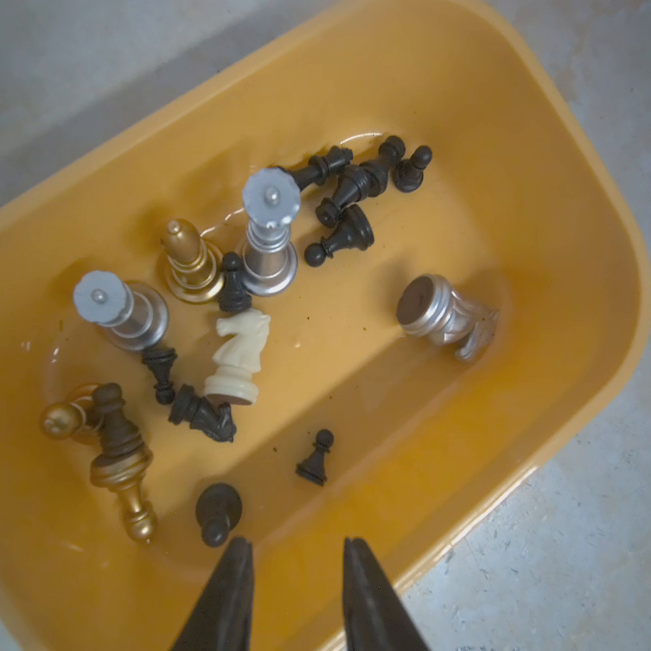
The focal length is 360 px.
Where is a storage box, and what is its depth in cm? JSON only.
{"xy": [542, 170], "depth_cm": 14.7}
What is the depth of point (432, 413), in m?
0.184
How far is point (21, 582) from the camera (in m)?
0.112
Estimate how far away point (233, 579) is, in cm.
7.6
